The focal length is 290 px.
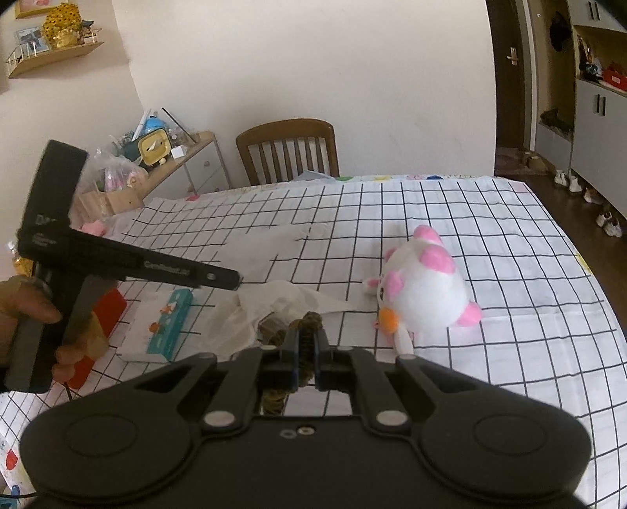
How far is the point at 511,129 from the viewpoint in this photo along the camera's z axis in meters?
2.163

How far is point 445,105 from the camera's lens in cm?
98.6

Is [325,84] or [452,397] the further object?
[325,84]

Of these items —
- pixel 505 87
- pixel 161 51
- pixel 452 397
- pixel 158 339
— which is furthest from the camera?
pixel 505 87

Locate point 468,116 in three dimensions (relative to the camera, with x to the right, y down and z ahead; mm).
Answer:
(692, -647, 991)

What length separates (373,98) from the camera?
1036 millimetres

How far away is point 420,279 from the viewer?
23.1 cm

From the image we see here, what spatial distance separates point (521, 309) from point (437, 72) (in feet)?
3.567

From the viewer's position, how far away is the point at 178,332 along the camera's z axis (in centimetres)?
34.5

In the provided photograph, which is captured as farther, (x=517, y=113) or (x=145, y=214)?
(x=517, y=113)

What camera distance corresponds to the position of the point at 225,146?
126.3cm

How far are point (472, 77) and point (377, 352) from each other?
122.1 centimetres

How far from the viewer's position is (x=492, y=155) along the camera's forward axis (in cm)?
107.7

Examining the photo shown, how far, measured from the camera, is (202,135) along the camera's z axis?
3.954 ft

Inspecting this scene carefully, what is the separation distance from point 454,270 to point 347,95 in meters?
1.081

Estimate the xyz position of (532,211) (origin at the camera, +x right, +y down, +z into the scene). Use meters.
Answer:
(0.392, -0.097, 0.389)

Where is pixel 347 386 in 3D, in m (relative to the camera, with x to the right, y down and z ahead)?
(0.013, 0.039, 0.090)

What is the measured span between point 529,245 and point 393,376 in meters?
0.396

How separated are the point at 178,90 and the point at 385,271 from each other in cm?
133.9

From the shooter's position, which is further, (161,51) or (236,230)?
(161,51)

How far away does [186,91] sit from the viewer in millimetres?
1089

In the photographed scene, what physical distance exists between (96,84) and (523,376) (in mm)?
1564

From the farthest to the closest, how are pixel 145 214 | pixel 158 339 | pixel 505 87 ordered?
pixel 505 87 → pixel 145 214 → pixel 158 339
